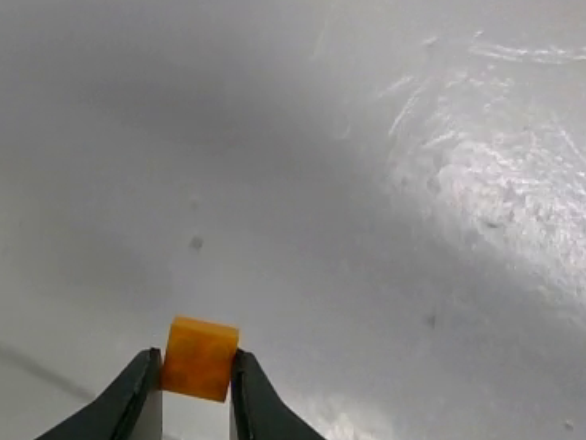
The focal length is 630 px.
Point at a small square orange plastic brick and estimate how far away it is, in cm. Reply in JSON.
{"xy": [199, 348], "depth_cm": 14.3}
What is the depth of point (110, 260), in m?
0.229
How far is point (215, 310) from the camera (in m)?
0.230
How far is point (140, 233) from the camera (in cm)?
22.7
